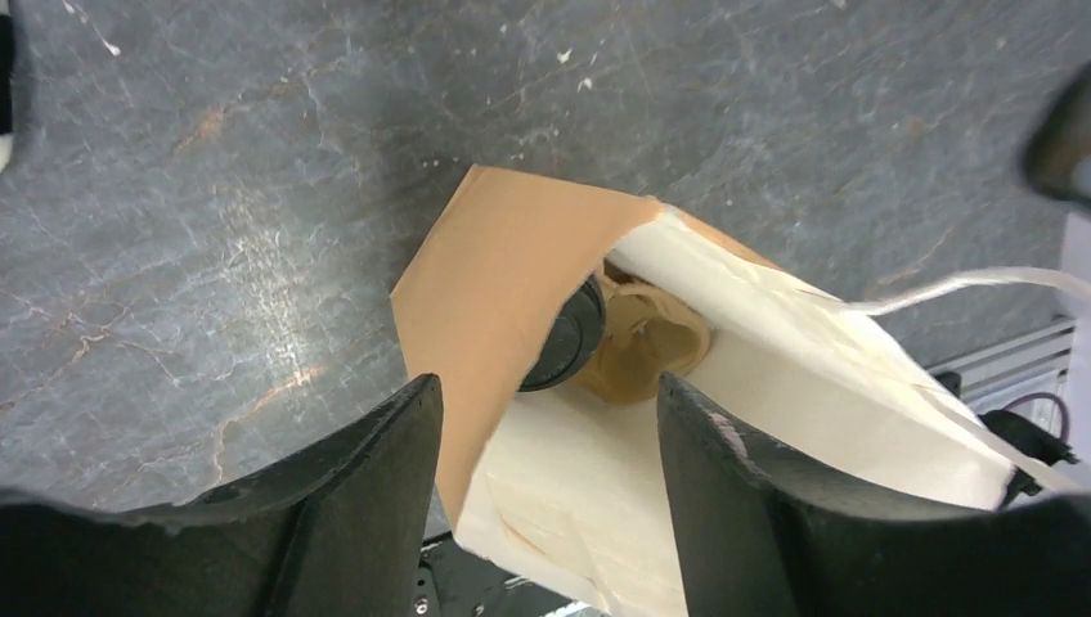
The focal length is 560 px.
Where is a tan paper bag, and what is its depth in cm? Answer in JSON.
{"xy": [869, 427], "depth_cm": 28.7}
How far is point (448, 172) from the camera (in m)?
0.384
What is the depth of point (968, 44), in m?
0.517
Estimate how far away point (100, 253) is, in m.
0.327
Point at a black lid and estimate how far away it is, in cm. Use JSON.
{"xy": [574, 337], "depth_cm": 30.8}
